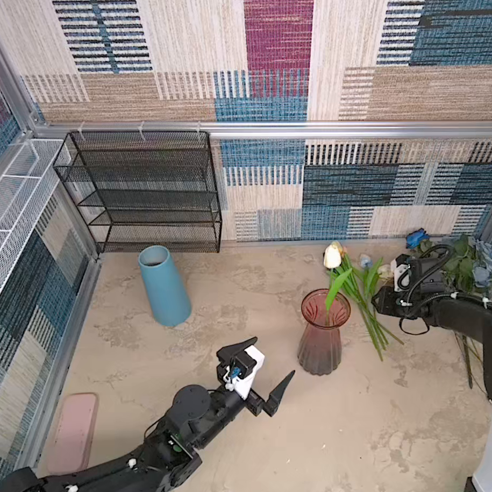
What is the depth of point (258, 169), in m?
1.09
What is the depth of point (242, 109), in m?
0.96
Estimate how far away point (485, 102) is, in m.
0.96
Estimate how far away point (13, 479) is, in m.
0.45
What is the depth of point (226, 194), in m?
1.15
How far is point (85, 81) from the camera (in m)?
0.89
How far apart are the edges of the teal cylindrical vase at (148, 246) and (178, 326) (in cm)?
23.8
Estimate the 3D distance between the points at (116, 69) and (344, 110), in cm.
51.2
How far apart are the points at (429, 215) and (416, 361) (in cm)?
47.7
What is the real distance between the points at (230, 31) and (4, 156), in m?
0.54
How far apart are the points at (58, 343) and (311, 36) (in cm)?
95.1
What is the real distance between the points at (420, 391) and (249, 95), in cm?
78.6
